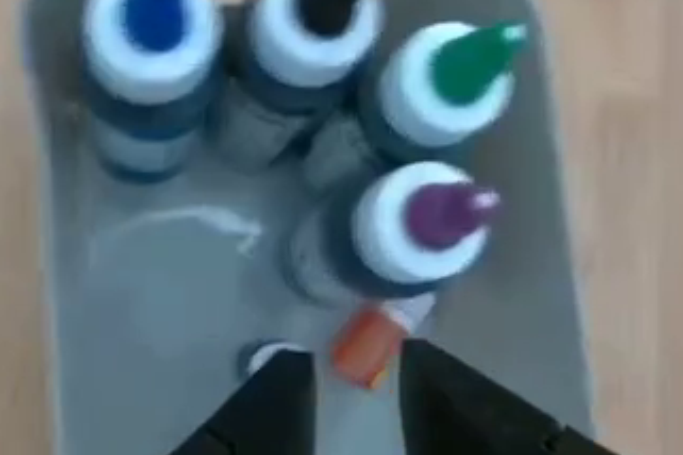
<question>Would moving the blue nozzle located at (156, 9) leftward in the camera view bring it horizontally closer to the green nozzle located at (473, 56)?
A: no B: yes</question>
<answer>A: no</answer>
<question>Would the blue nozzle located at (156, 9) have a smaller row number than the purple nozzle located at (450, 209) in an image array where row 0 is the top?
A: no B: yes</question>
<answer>B: yes</answer>
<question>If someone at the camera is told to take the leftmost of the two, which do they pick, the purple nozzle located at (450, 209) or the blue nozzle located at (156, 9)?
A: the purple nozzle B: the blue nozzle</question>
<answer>B: the blue nozzle</answer>
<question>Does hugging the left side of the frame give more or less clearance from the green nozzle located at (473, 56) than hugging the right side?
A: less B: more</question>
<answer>B: more</answer>
